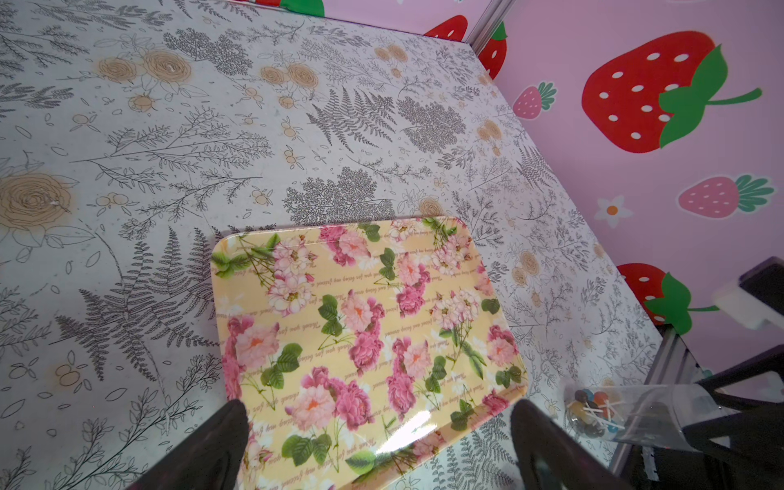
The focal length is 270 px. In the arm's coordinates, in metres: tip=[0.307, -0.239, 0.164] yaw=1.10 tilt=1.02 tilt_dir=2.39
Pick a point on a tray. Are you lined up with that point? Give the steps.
Tray: at (382, 292)
Spot straight below the gripper: (303, 409)
Gap right in the image ~ 0.065 m
Gap up in the image ~ 0.098 m
Image right, in the arm's axes = (cos(yaw), sin(yaw)) = (cos(1.10), sin(1.10)) = (0.454, 0.891)
Image up, in the arm's axes = (-sin(yaw), cos(yaw)) = (-0.891, 0.454)
Move = gap right * image right + gap up * image up = 0.065 * (0.454, 0.891) + 0.098 * (-0.891, 0.454) = (-0.058, 0.102) m
New position = tip + move = (0.307, -0.239) + (-0.058, 0.102) = (0.249, -0.137) m
Distance to move = sqrt((-0.058)**2 + 0.102**2) = 0.117 m
Lined up (within 0.02 m)? 0.117 >= 0.02, so no
